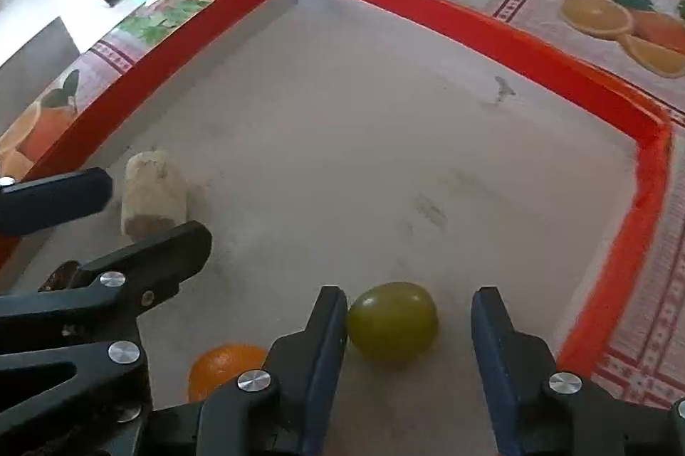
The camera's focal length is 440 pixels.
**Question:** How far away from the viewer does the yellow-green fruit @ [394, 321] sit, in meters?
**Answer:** Approx. 0.116 m

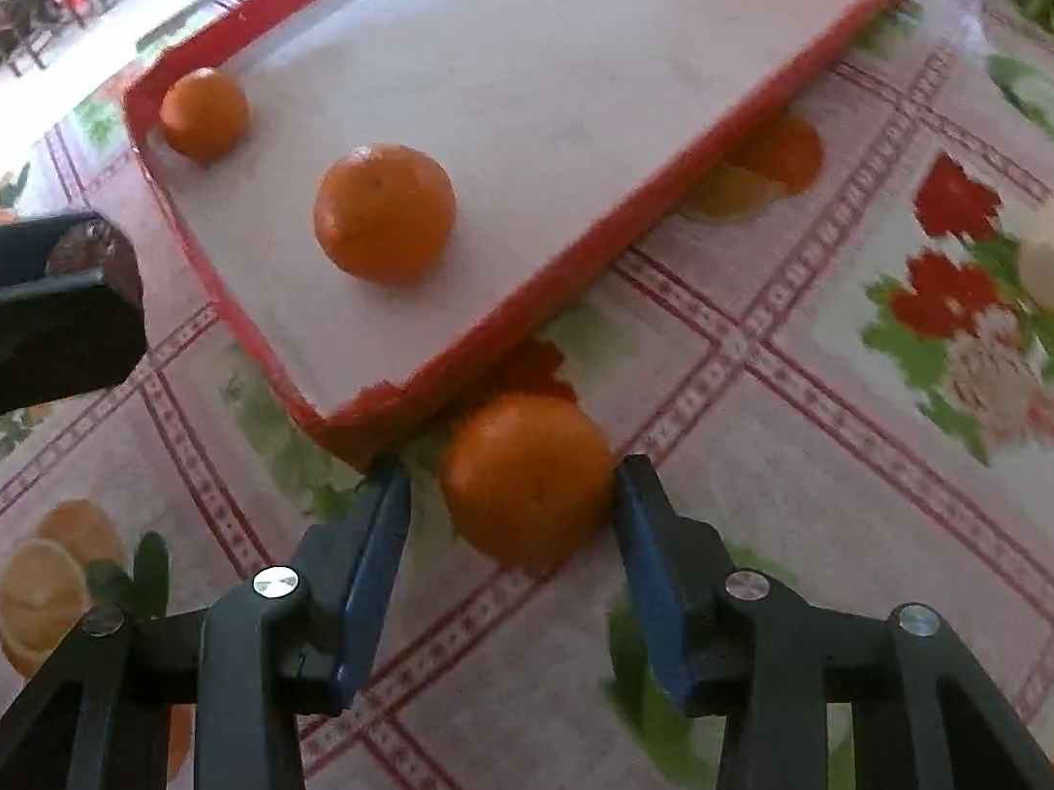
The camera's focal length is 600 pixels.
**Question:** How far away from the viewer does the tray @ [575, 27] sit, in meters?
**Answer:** Approx. 0.206 m

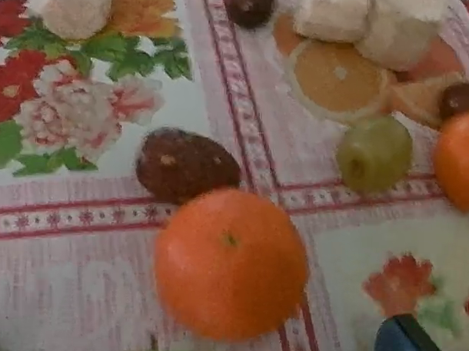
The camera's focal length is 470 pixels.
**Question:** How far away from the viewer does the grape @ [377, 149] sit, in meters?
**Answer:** Approx. 0.128 m

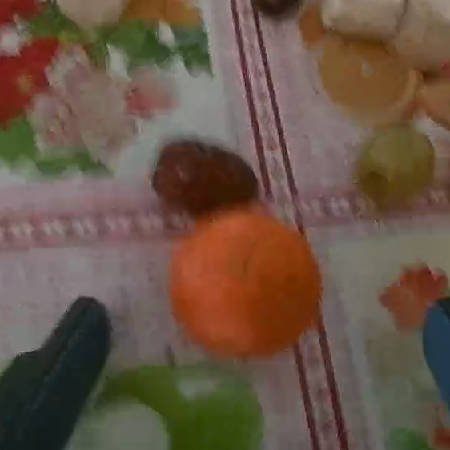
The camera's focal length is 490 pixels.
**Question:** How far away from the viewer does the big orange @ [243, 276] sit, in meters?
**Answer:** Approx. 0.101 m

